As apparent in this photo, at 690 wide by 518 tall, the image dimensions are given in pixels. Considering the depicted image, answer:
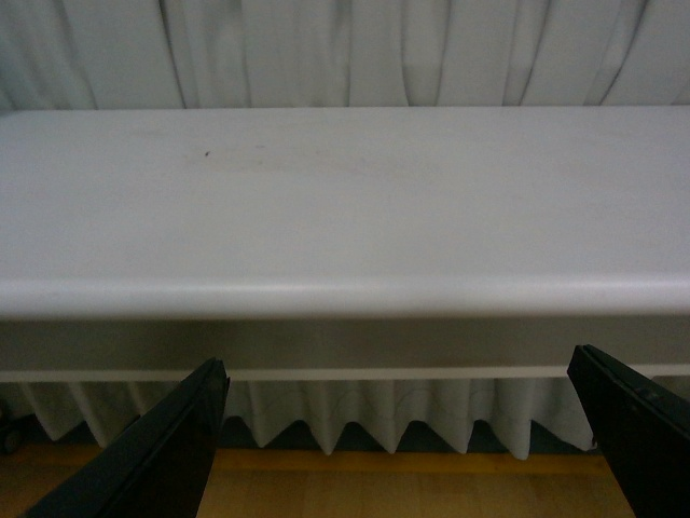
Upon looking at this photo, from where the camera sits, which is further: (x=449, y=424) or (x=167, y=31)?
(x=449, y=424)

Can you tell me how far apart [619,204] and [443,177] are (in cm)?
15.1

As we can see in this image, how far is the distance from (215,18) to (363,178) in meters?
0.296

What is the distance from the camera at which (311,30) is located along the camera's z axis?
52.8 cm

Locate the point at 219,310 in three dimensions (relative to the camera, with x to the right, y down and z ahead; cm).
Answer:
(-7.6, 2.8, 25.9)

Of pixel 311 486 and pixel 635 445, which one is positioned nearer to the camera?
pixel 635 445

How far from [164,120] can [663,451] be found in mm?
594

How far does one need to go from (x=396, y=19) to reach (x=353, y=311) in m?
0.402

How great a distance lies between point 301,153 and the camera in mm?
461

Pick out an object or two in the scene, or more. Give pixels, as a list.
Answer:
- pleated skirt [356, 414]

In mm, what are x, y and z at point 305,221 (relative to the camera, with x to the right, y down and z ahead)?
(-31, -34, 341)

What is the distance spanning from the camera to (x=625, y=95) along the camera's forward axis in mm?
562

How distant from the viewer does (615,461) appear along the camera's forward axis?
0.086 meters

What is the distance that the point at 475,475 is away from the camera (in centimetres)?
86.8

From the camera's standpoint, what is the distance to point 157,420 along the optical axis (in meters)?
0.077

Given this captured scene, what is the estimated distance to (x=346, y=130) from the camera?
512mm

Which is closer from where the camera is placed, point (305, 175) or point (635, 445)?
point (635, 445)

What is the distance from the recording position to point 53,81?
1.814 feet
